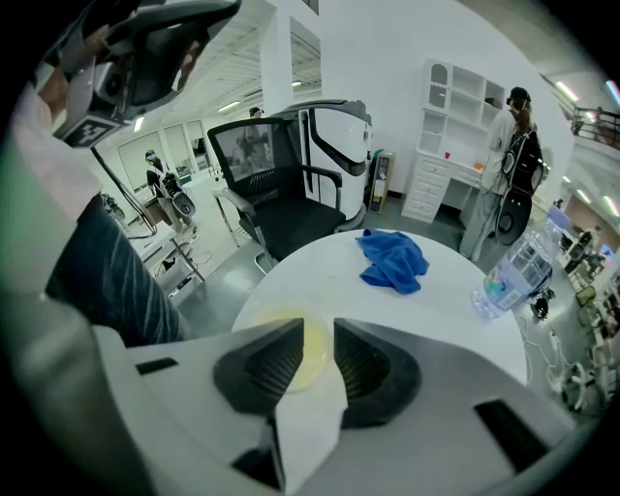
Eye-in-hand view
### How far into the scene is point (185, 305), counting from the camera? A rough figure will do.
905 millimetres

### Need the farther of point (395, 131) and point (284, 168) from the camera.
Point (395, 131)

### the depth at point (368, 201)? A rough figure will do.
1662 millimetres

### Which of these is closer to the viewer: point (304, 113) or point (307, 188)?
Point (304, 113)

### What's the depth of point (401, 206) in this frame? A rough figure will do.
1763 millimetres

